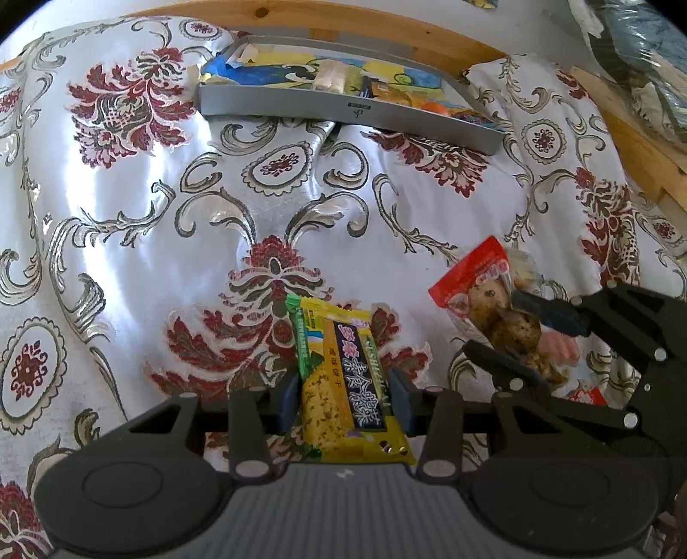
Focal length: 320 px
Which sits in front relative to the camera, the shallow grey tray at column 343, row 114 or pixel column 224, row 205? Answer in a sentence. For the shallow grey tray at column 343, row 114 versus pixel column 224, row 205, closer to the camera is pixel column 224, row 205.
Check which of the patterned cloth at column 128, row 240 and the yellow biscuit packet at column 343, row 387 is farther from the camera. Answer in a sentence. Between the patterned cloth at column 128, row 240 and the yellow biscuit packet at column 343, row 387, the one lying at greater depth is the patterned cloth.
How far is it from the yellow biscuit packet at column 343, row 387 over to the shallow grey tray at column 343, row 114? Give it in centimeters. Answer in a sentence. A straight line from the yellow biscuit packet at column 343, row 387 to the shallow grey tray at column 343, row 114 would be 27.7 centimeters long.
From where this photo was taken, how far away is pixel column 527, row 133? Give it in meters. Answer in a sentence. From where the picture was taken, pixel column 527, row 133 is about 0.349 meters away.
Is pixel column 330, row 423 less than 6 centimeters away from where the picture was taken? Nope
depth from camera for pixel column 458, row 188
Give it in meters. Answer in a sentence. From the viewpoint of this photo, pixel column 458, row 188 is 0.293 meters away.
